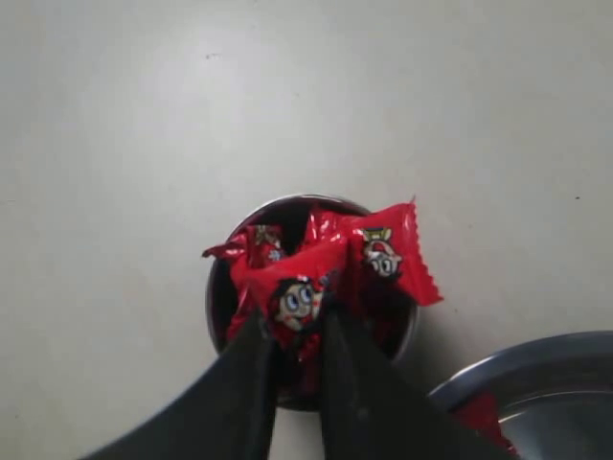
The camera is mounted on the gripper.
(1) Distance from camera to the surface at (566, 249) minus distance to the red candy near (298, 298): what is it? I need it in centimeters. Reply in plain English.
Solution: 10.9 centimetres more distance.
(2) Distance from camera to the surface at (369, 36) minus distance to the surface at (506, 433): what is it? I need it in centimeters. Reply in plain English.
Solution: 6.2 centimetres more distance.
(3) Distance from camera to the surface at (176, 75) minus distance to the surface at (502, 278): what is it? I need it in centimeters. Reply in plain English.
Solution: 5.6 centimetres more distance.
